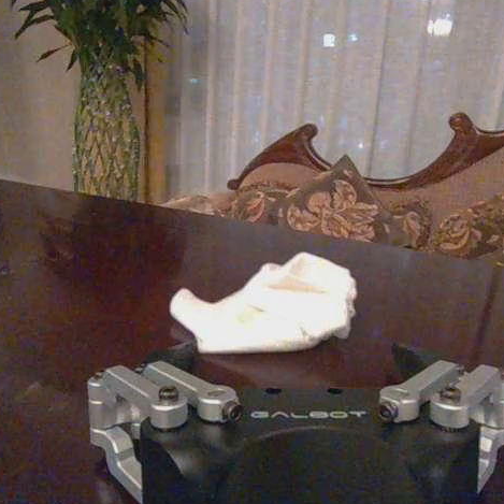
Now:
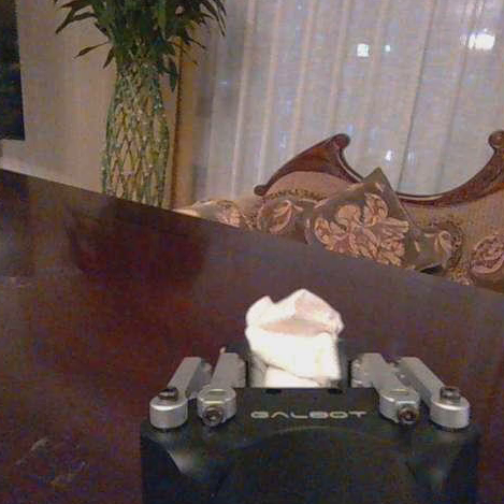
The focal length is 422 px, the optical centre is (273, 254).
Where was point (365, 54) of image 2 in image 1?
[332, 44]
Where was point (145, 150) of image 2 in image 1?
[116, 152]
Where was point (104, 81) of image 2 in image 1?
[69, 84]
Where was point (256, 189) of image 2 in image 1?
[229, 184]
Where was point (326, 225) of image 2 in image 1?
[298, 213]
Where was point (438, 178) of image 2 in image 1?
[405, 163]
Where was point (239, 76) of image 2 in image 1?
[205, 73]
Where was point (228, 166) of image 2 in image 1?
[200, 162]
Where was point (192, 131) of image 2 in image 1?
[162, 130]
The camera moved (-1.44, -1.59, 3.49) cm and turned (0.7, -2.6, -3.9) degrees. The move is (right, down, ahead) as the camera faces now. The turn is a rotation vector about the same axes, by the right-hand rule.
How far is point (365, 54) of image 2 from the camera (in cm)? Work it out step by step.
Same point in image 1: (332, 44)
Lens distortion: small
Corrected for the turn = (332, 44) rotated by (-0.7, 2.6, 3.9) degrees = (365, 54)
Parallax in x = 365 - 365 = 0 px, too small to triangulate
Depth ≈ 213.3 cm
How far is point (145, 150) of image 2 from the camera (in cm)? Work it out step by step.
Same point in image 1: (116, 152)
Lens distortion: small
Corrected for the turn = (116, 152) rotated by (-0.7, 2.6, 3.9) degrees = (145, 149)
Parallax in y = 149 - 150 = -1 px, too small to triangulate
Depth ≈ 194.1 cm
